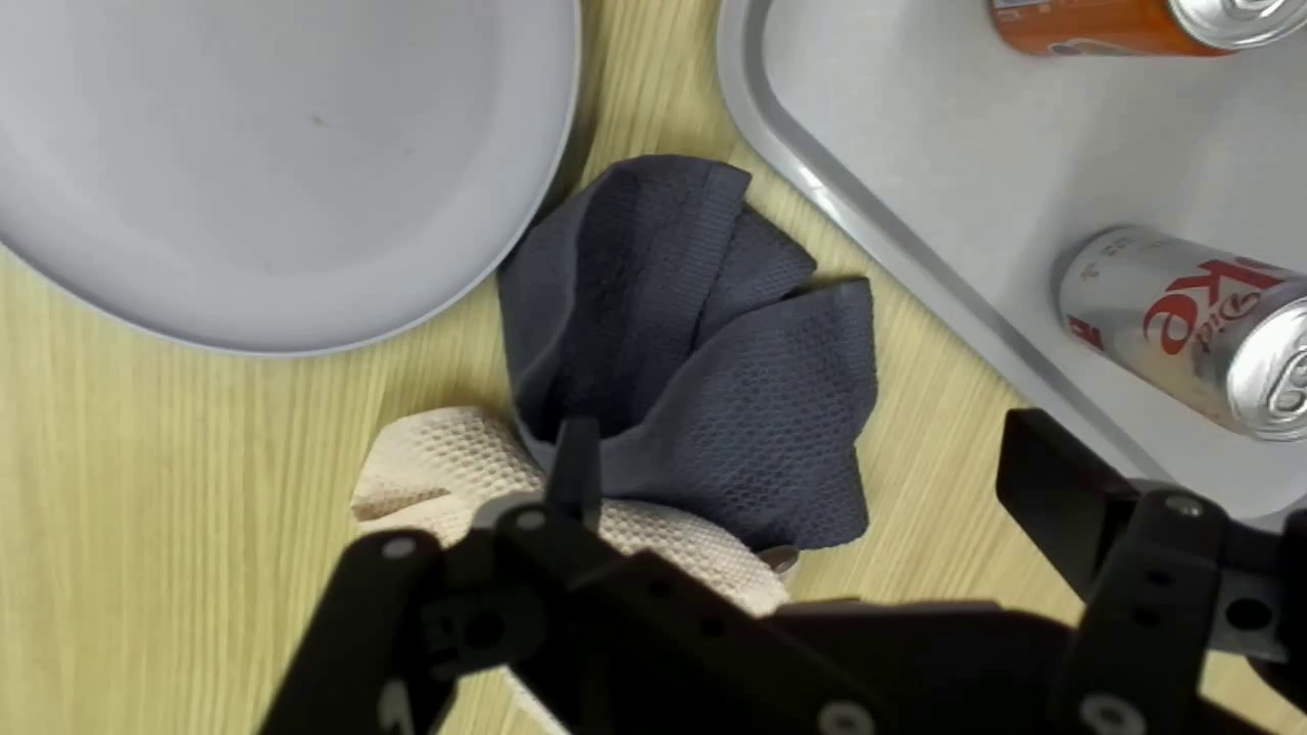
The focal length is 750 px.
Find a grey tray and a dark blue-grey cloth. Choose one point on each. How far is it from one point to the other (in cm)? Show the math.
Grey tray: at (973, 151), depth ≈ 31.6 cm
Dark blue-grey cloth: at (674, 340), depth ≈ 31.8 cm
Difference across the image ≈ 15.0 cm
Depth difference = 31.8 − 31.6 = 0.2 cm
Straight-line distance = √(difference across the image² + depth difference²) = √(15.0² + 0.2²) = 15.0 cm
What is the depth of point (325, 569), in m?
0.383
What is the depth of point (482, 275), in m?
0.312
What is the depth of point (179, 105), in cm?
29.6
